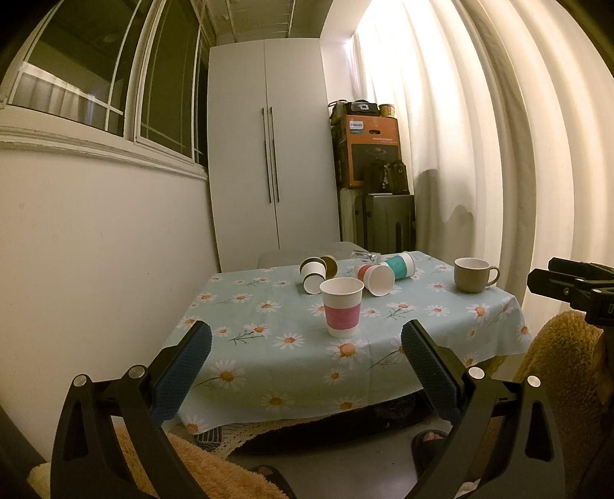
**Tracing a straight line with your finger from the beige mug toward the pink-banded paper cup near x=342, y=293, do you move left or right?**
left

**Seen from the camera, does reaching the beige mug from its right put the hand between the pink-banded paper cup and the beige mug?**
no

